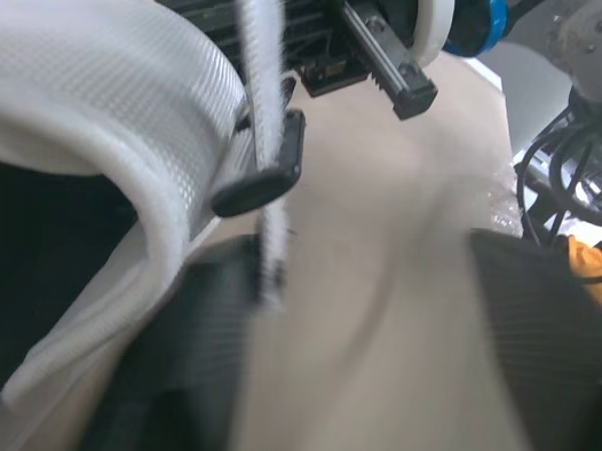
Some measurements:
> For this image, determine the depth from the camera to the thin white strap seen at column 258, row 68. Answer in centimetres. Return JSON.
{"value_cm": 8.2}
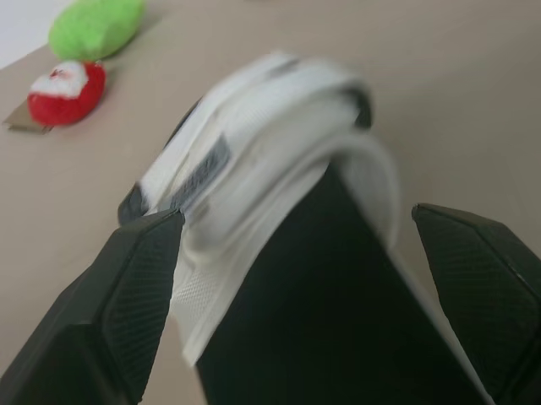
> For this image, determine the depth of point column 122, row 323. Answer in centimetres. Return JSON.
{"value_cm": 6.1}
